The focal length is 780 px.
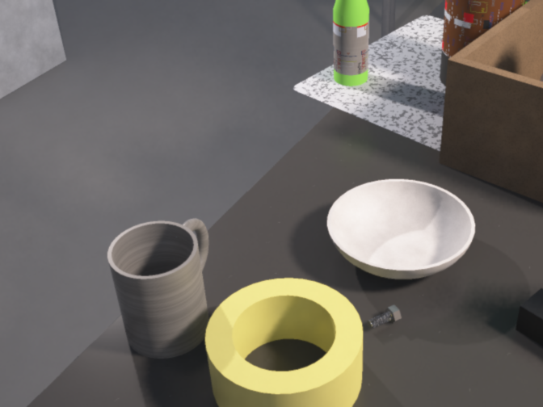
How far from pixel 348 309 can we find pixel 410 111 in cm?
38.4

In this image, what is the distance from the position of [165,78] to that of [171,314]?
6.926 ft

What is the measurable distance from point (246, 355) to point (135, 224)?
1.422 meters

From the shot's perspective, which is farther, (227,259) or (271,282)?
(227,259)

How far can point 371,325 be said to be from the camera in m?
0.624

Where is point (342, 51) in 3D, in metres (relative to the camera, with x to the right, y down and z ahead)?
(0.085, -0.183, 0.935)

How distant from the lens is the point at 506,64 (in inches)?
32.70

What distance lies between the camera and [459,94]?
75.4 centimetres

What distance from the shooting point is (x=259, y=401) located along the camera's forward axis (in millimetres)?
533

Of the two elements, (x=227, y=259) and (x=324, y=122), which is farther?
(x=324, y=122)

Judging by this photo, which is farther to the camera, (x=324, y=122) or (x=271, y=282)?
(x=324, y=122)

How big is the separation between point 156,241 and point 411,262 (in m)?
0.225

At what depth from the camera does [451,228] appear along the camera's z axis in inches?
27.84

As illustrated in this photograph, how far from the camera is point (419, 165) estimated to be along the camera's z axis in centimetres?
81.3

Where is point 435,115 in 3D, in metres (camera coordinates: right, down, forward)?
(0.189, -0.102, 0.893)

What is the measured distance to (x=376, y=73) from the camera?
98.1 cm

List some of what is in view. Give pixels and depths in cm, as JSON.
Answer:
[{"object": "bolt", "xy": [385, 317], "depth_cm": 62.9}, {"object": "bowl", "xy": [401, 228], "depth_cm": 72.6}]

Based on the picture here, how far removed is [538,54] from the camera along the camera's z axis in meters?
0.895
